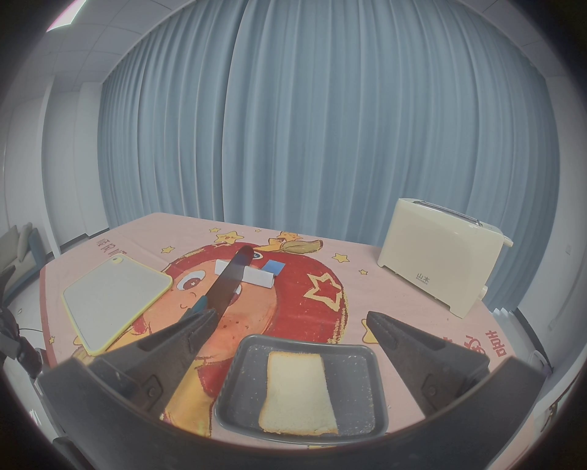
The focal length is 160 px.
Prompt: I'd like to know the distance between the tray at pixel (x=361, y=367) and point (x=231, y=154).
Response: Approximately 1099 millimeters.

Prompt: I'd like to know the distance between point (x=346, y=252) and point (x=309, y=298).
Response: Approximately 191 millimeters.

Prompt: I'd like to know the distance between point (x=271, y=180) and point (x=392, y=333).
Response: Approximately 977 millimeters.

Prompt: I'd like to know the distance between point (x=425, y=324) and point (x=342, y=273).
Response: Approximately 176 millimeters.

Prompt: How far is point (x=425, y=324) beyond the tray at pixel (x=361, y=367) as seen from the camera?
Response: Something like 46 millimeters.

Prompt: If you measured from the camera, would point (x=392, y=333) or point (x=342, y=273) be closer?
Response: Closer: point (x=392, y=333)

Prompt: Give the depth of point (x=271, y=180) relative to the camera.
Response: Depth: 943 millimeters.

